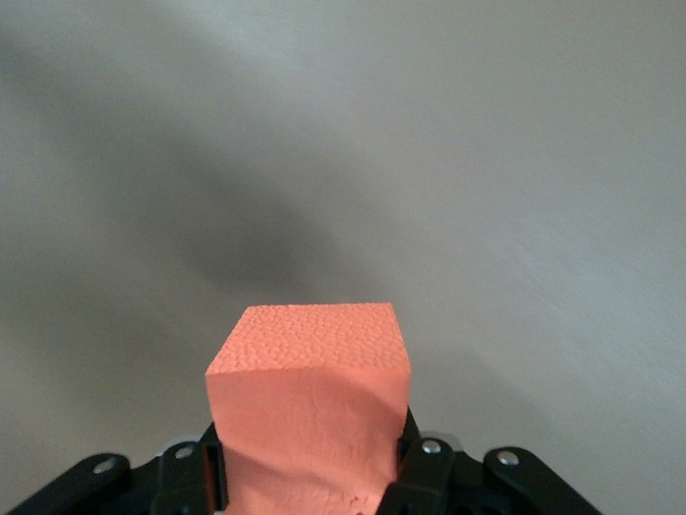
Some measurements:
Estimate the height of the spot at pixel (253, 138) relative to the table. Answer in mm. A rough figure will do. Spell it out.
zero millimetres

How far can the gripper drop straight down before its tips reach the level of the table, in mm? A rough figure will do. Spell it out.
one hundred forty-six millimetres

